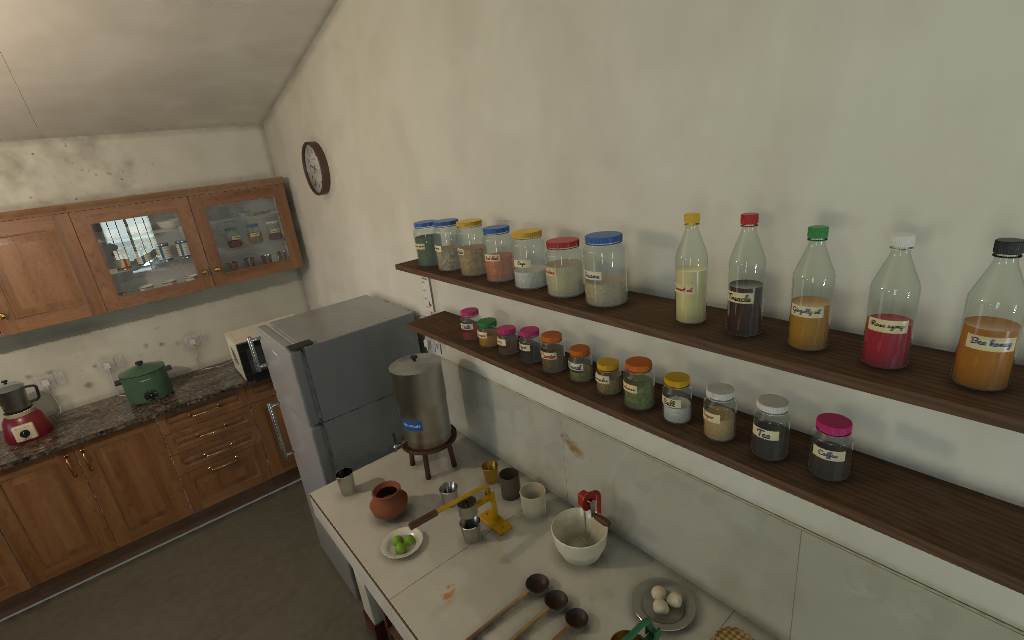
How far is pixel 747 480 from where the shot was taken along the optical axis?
1307mm

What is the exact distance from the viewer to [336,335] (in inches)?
89.49

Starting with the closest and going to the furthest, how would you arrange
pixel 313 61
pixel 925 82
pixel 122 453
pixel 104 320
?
pixel 925 82
pixel 313 61
pixel 122 453
pixel 104 320

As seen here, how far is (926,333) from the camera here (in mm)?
917

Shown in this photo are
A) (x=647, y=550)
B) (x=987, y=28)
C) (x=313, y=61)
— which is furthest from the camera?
(x=313, y=61)

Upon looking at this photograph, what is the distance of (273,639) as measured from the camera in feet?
8.218

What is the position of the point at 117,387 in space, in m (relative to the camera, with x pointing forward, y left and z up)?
(3.281, 2.557, -0.437)

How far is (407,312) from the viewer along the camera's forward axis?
2.481m

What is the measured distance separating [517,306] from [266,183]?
235.6cm

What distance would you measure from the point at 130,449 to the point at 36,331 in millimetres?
890

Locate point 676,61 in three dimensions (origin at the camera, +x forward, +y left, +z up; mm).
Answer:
(1124, -365, 574)

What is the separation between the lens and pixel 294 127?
120.71 inches

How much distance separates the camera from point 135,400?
306.3 cm

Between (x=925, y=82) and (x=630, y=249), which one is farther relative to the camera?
(x=630, y=249)

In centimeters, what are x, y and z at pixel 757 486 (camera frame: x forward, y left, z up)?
(128.9, -62.5, -42.4)

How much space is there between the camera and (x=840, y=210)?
3.163 ft

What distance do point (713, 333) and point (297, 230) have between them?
329.0 centimetres

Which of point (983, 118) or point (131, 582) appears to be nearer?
point (983, 118)

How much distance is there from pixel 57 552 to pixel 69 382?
3.207 feet

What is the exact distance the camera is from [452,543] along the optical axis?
71.88 inches

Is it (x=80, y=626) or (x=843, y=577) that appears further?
(x=80, y=626)

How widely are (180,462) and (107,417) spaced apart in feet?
1.567

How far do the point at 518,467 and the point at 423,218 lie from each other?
1.151m
